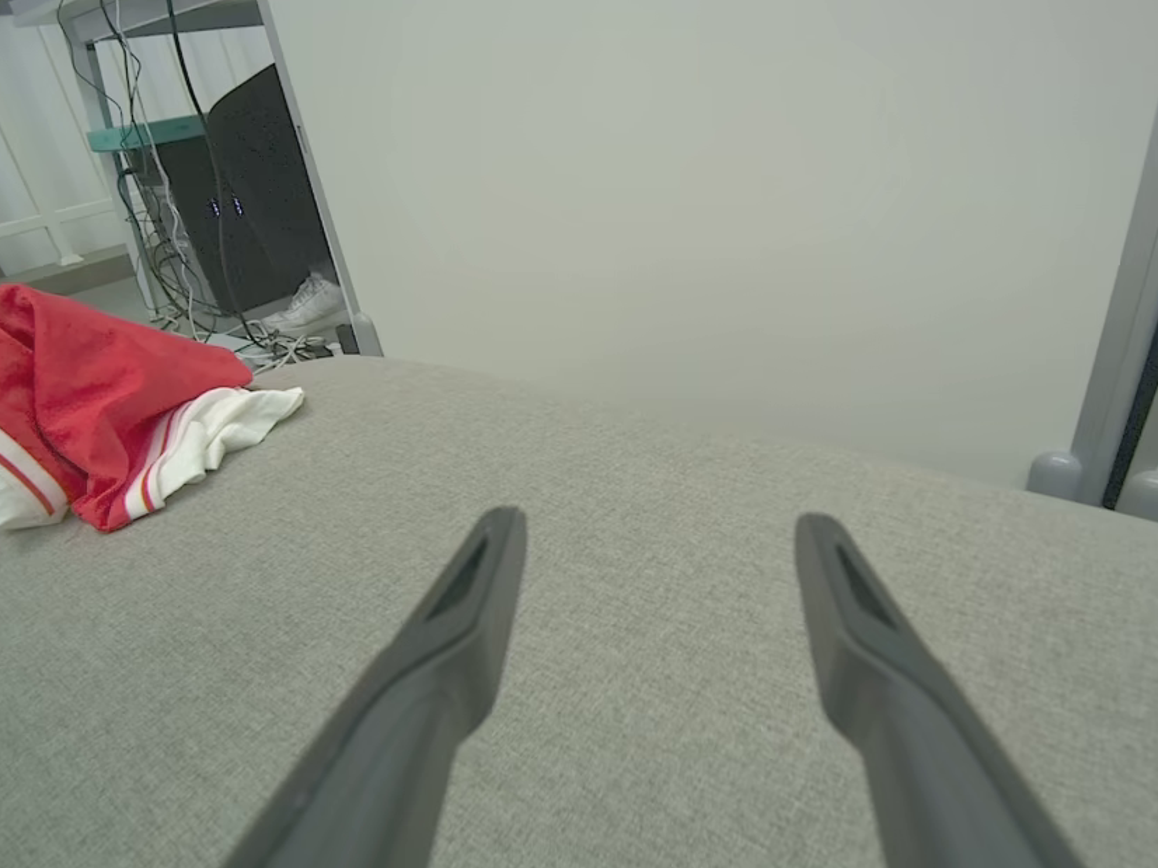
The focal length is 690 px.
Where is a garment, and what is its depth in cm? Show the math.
Location: (55, 390)
Edge pixels: (74, 515), (85, 306)
Size in the image = √((85 - 74)² + (515 - 306)²) = 209 px
Physical size ≈ 11.6 cm
Depth = focal length · physical size / size in the image = 690 · 11.6 / 209 = 38.3 cm
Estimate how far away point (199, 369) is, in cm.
43.5
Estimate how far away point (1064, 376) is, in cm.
54.0
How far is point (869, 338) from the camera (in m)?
0.61
